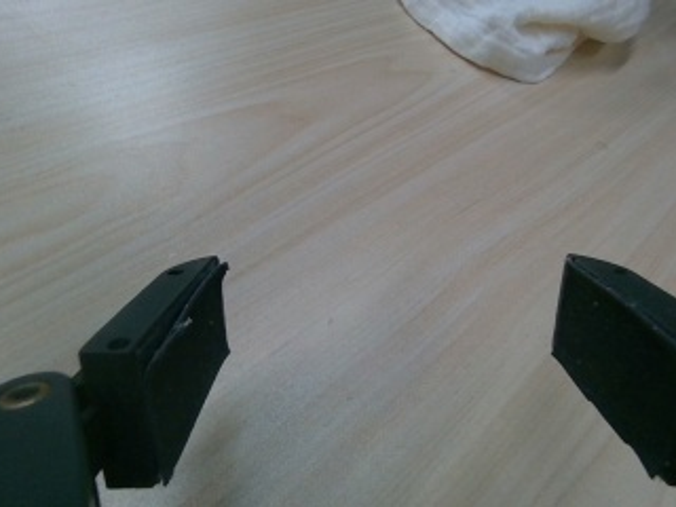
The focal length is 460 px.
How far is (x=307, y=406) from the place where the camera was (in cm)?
12.8

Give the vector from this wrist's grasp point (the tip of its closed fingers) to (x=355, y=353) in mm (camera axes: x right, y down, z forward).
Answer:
(-7, 24, 27)

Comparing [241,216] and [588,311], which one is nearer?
[588,311]

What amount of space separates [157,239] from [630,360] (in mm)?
134

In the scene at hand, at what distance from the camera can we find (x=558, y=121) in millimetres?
231

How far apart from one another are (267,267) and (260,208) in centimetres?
2.6

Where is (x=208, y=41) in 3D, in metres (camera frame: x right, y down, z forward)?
(-0.063, -0.103, 0.222)

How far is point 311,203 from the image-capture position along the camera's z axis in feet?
0.563

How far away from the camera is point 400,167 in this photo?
7.53 inches

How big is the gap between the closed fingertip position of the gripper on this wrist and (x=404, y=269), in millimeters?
50

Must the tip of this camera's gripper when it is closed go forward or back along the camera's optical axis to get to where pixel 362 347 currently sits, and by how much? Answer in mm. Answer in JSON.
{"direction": "forward", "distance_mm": 29}

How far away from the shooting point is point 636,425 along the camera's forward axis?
0.073 meters

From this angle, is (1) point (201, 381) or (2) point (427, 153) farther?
(2) point (427, 153)

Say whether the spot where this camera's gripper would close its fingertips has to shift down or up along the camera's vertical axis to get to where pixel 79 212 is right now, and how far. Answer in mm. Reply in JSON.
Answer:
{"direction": "up", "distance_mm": 20}

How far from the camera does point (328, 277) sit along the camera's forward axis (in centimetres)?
15.4

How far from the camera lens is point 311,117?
0.659ft

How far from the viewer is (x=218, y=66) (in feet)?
0.693

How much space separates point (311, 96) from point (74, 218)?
4.45 inches

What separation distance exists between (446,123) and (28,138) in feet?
0.565

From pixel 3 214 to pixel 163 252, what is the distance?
5.2 cm

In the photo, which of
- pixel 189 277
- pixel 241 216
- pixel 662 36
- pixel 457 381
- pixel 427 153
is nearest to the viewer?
pixel 189 277

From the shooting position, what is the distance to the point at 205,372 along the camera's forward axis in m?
0.083

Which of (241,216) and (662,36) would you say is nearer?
(241,216)

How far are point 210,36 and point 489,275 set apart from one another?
0.175 meters

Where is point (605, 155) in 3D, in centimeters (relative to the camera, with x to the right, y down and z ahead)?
(13.1, -4.8, 22.0)

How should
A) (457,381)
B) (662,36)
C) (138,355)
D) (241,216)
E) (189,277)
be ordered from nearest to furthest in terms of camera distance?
(138,355)
(189,277)
(457,381)
(241,216)
(662,36)

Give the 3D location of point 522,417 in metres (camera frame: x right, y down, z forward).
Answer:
(0.055, 0.049, 0.136)
